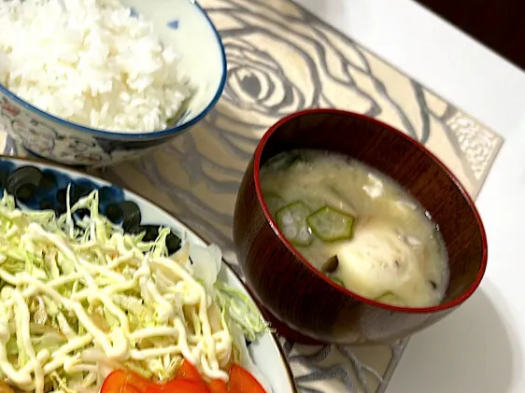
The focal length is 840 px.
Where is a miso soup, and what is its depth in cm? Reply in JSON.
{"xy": [357, 226], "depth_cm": 38.0}
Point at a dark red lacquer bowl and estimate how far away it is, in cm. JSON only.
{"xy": [311, 287], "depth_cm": 33.2}
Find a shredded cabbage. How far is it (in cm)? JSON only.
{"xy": [57, 298], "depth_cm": 35.5}
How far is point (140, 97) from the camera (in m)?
0.391
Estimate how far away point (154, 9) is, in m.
0.424
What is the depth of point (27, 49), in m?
0.384
